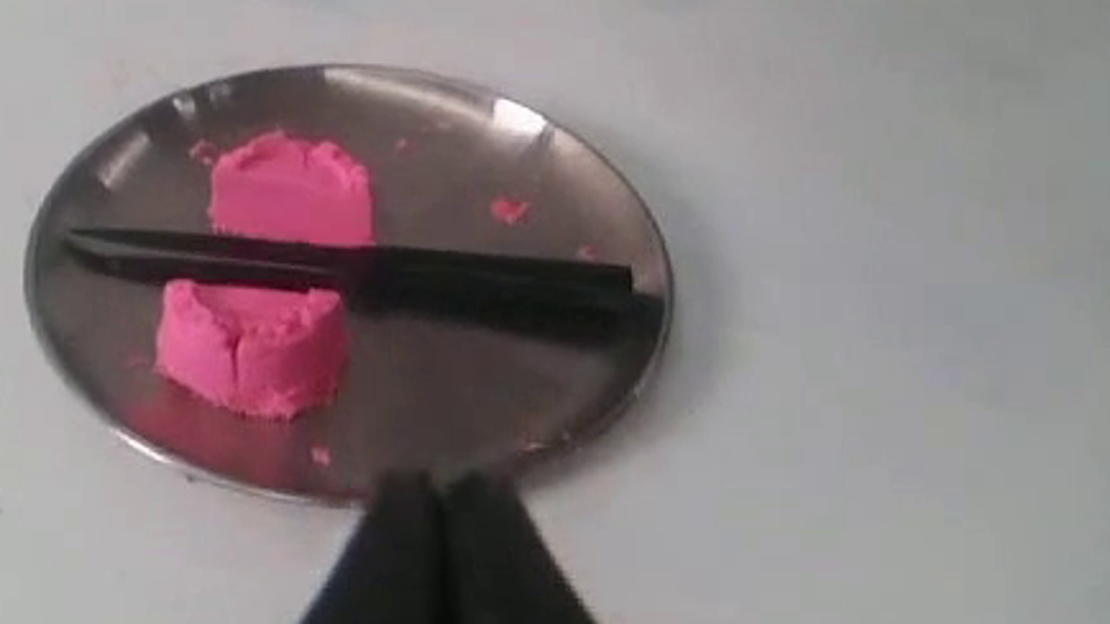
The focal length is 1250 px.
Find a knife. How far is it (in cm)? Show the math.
Position in the image: (382, 269)
Endpoints: (71, 253), (632, 299)
Apparent size = √((632 - 71)² + (299 - 253)²) = 563 px
Actual size ≈ 22.8 cm
Depth = focal length · actual size / apparent size = 1250 · 22.8 / 563 = 50.6 cm
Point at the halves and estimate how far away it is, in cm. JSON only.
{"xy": [257, 349], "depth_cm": 44.7}
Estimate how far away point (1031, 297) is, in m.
0.562
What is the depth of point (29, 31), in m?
0.641
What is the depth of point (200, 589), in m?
0.407
